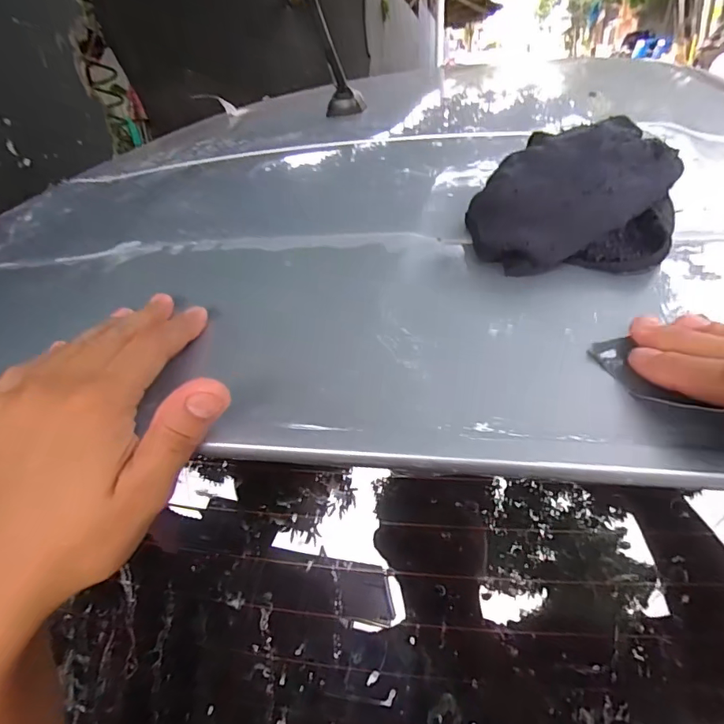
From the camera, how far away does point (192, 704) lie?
0.32 meters

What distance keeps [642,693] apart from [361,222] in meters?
0.35

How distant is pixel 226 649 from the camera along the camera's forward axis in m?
0.32

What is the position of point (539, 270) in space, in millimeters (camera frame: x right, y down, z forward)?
(106, -55, 273)

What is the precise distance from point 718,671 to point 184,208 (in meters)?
0.50

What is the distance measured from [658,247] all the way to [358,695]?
0.33 meters

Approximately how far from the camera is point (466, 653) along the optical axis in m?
0.29

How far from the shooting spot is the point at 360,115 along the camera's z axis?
1.893ft

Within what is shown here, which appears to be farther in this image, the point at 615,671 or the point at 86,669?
the point at 86,669

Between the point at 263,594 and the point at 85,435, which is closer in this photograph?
the point at 85,435

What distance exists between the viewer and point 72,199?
0.50m

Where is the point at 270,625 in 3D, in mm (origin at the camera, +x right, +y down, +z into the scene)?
(-63, 180, 314)

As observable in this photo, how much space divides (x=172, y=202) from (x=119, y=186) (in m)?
0.12

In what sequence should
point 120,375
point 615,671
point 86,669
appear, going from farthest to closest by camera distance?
point 86,669 → point 615,671 → point 120,375

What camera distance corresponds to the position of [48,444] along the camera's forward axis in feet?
0.63

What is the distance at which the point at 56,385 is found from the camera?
0.653 ft

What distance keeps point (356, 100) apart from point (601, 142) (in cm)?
38.3

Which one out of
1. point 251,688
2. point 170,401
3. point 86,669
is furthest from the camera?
point 86,669

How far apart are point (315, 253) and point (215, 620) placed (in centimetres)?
26.6

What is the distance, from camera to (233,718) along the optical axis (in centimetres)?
31.1

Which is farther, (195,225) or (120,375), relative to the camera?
(195,225)

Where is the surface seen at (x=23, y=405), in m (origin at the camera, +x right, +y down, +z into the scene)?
(-0.146, 0.019, 0.198)

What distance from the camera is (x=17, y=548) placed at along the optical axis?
7.38 inches
